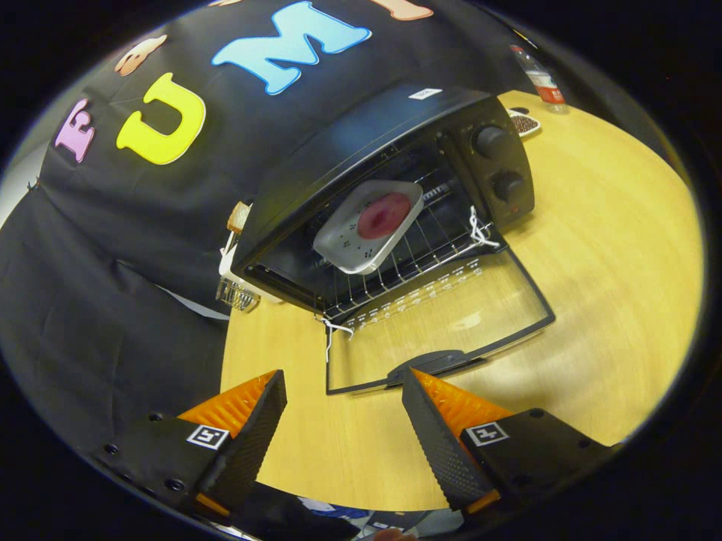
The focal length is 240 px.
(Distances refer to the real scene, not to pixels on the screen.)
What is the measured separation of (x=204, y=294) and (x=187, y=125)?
0.693 m

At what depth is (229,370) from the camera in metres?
0.514

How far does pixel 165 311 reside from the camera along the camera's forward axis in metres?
0.522

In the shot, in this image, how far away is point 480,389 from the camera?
0.646ft

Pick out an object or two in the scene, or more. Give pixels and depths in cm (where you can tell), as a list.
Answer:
- desk (612, 300)
- little wire basket (238, 294)
- pale tray (355, 240): 33.4 cm
- bottle (539, 80)
- toaster oven (386, 188): 35.7 cm
- wire rack (417, 252)

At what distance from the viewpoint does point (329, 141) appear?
0.276 meters

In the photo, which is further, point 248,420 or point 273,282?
point 273,282

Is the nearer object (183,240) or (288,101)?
(288,101)

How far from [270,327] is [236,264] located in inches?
11.54

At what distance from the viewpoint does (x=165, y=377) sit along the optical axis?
0.407 metres

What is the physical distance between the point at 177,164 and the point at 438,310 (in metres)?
0.736

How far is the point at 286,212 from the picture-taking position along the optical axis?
0.702ft

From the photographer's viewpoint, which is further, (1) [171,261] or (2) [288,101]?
(1) [171,261]

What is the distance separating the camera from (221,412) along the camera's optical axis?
77 mm

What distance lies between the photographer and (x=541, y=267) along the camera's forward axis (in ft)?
0.735

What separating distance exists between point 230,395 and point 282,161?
61.8 centimetres

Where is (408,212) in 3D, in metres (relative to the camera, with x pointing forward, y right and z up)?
(0.298, 0.061, 0.085)

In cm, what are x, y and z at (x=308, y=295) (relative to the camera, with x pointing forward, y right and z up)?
(31.1, -6.8, -3.8)
